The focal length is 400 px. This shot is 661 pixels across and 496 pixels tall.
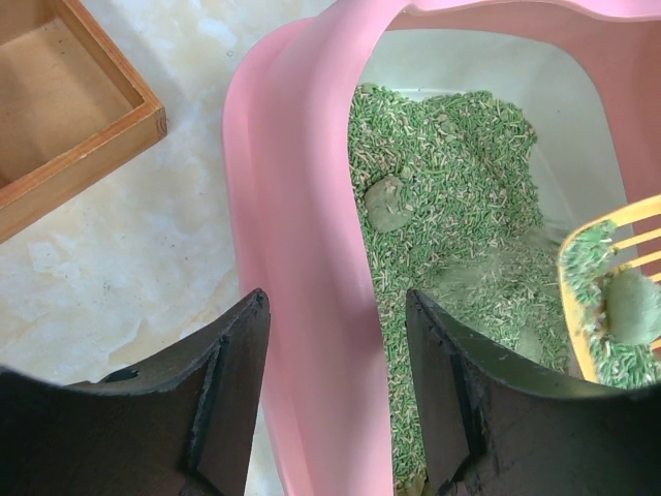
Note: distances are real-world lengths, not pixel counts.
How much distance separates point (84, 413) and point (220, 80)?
0.265 metres

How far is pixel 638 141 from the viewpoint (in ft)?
0.868

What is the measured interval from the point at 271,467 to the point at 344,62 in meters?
0.250

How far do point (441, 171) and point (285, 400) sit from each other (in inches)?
7.38

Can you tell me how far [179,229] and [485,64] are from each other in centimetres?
24.1

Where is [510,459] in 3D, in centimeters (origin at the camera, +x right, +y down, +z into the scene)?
(2.7, 3.2, 6.1)

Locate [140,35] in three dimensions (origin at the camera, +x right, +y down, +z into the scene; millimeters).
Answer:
(-124, -136, 254)

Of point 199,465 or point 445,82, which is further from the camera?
point 445,82

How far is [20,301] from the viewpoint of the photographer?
223 millimetres

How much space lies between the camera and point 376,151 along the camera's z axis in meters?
0.282

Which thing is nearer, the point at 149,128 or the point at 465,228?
the point at 149,128

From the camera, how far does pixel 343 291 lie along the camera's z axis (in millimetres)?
140

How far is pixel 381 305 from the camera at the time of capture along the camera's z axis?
274 millimetres

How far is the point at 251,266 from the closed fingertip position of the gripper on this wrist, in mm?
62

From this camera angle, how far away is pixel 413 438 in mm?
272

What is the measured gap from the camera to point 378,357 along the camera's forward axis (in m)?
0.144

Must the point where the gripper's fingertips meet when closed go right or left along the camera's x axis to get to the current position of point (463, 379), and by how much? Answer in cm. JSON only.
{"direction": "right", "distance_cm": 2.5}

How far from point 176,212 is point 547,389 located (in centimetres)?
23.8

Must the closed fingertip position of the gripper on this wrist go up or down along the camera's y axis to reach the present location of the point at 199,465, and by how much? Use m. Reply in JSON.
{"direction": "down", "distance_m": 0.022}

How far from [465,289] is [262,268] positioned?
156mm

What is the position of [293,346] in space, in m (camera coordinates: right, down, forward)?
(-0.019, 0.043, 0.178)

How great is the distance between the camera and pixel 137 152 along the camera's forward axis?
24.5cm

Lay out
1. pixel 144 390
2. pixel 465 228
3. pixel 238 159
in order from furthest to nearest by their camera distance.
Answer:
1. pixel 465 228
2. pixel 238 159
3. pixel 144 390

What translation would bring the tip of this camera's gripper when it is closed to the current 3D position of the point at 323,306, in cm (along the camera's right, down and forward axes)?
(-0.5, 0.2, 0.1)

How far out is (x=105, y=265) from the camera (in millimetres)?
239

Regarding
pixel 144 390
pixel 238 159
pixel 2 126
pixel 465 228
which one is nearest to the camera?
pixel 144 390

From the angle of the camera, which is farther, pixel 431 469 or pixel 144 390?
pixel 431 469
